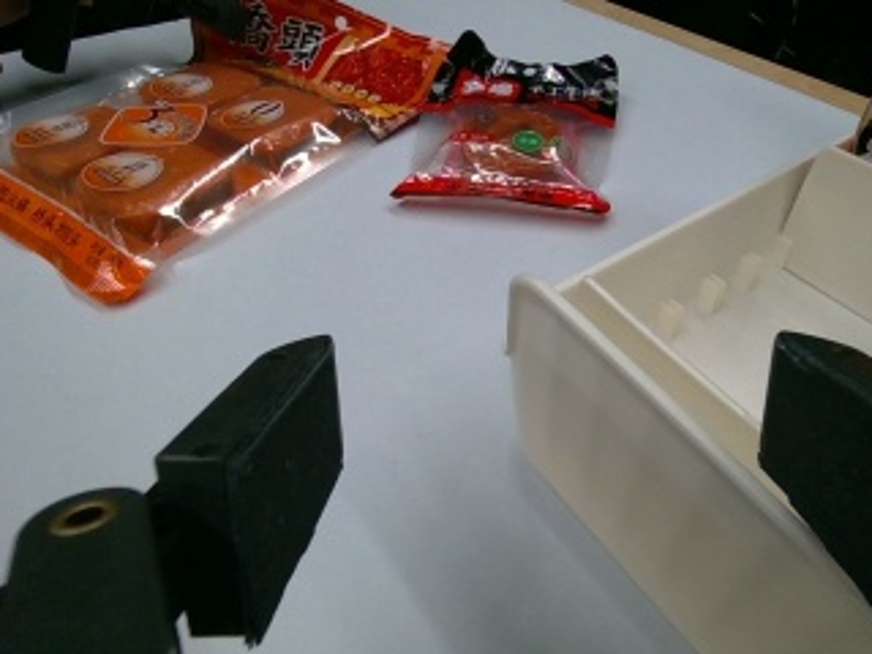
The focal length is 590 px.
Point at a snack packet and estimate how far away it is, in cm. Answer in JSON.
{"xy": [524, 115], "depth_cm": 33.3}
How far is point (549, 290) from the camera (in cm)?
12.8
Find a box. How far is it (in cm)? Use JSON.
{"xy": [835, 254], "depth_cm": 24.5}
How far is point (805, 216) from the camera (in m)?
0.248
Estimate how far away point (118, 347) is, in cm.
24.2
